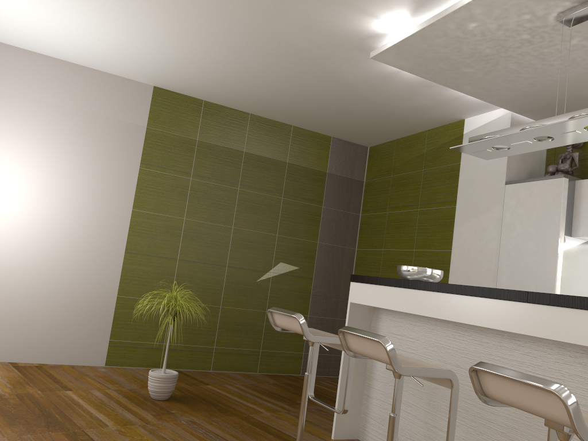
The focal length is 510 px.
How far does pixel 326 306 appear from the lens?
5.85m

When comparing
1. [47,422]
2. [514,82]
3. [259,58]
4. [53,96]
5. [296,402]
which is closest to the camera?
[47,422]

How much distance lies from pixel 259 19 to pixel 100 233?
256 cm

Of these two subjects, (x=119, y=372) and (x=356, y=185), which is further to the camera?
(x=356, y=185)

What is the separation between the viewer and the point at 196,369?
5.15 meters

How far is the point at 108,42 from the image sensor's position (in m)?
4.18

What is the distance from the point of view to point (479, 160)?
4561 millimetres

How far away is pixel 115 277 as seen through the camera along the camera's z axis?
4838mm

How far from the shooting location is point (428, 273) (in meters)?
3.34

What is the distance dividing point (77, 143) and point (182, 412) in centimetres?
265

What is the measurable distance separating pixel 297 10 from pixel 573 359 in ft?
8.32

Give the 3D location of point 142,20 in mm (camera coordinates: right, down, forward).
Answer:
(-1104, -1460, 3715)

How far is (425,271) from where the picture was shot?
334cm

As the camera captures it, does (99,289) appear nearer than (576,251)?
No

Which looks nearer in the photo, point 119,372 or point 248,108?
point 119,372

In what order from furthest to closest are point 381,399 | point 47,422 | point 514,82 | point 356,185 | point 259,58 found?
point 356,185 → point 259,58 → point 514,82 → point 381,399 → point 47,422

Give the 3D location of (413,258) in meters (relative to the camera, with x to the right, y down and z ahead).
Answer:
(1.20, 0.38, 5.12)

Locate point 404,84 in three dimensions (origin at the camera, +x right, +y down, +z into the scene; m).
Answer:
(0.91, -1.13, 4.20)

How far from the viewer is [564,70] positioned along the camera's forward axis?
342 centimetres

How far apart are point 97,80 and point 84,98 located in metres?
0.22

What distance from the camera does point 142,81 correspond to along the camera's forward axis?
16.4 feet

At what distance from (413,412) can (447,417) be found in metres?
0.29

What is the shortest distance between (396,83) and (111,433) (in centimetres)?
330
